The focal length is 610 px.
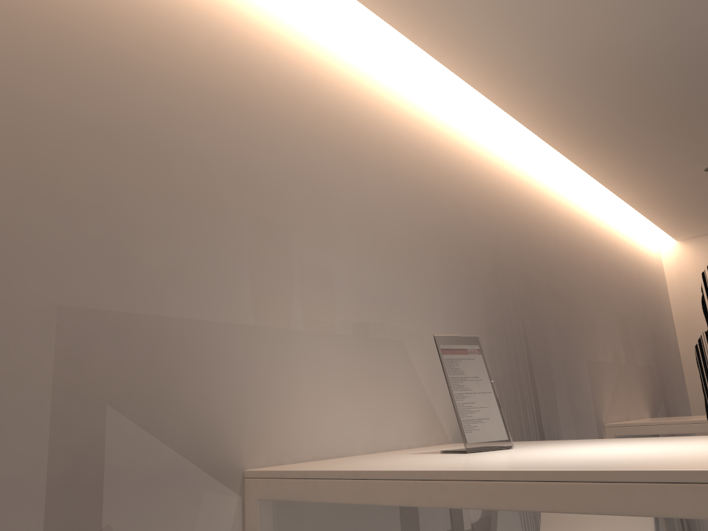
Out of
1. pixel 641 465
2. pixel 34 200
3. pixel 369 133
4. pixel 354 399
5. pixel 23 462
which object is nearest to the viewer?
pixel 641 465

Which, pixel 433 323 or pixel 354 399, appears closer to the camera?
pixel 354 399

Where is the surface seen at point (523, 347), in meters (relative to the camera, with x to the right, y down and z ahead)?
(0.81, 0.39, 2.94)

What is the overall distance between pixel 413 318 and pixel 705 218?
3.76 meters

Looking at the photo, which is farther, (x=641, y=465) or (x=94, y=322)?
(x=94, y=322)

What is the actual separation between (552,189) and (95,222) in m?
2.98

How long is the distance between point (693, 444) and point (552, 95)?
1.85 metres

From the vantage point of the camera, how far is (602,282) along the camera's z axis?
162 inches

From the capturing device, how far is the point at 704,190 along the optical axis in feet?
14.0

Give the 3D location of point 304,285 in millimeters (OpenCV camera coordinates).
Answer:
(-149, 61, 1844)

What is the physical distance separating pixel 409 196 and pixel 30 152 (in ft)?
4.75

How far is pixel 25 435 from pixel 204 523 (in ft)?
1.52

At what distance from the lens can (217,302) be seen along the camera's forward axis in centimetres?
158

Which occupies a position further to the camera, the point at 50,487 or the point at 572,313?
the point at 572,313

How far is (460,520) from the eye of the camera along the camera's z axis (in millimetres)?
2162

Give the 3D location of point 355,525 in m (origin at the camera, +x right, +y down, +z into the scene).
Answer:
(0.01, 0.76, 1.80)

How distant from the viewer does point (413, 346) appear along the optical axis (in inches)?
87.6

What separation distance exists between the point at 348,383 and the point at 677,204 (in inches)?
144

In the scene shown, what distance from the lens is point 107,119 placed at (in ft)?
4.72

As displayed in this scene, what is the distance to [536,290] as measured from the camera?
3217 mm

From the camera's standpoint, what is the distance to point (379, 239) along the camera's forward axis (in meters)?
2.20

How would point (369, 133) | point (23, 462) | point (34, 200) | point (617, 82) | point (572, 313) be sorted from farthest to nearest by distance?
point (572, 313) → point (617, 82) → point (369, 133) → point (34, 200) → point (23, 462)

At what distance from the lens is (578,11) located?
2.26 meters
